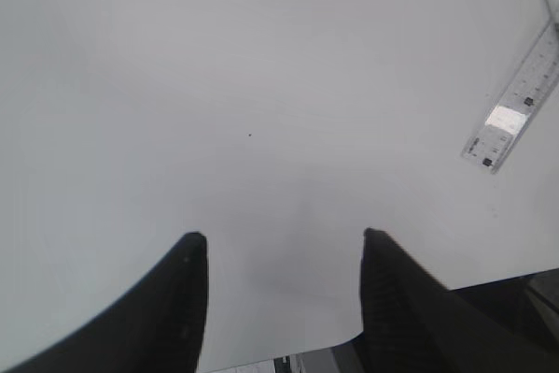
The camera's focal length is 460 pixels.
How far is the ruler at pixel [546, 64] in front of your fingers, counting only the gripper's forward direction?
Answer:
223 mm
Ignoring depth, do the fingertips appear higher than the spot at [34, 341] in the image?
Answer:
yes
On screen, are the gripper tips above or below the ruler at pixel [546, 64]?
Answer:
below
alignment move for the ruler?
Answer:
right: 186 mm / up: 8 mm
